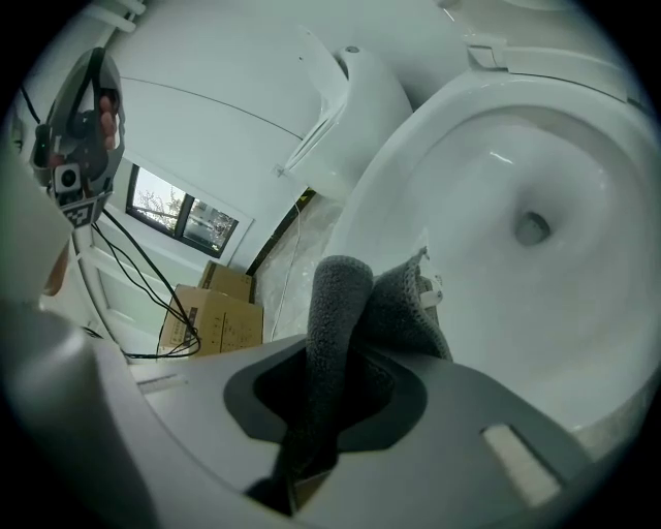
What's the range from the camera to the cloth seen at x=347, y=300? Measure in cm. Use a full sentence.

The depth of the cloth seen at x=347, y=300 is 8.7 cm.

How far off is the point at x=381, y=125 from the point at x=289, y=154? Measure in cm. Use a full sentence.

The point at x=289, y=154 and the point at x=381, y=125 sit about 93.2 cm from each other.

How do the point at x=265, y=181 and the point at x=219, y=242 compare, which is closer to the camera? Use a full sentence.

Of the point at x=265, y=181 and the point at x=219, y=242, the one in front from the camera's view is the point at x=265, y=181.

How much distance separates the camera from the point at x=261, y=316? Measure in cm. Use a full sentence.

From the viewpoint of this photo, the point at x=261, y=316 is 114.1 cm away.

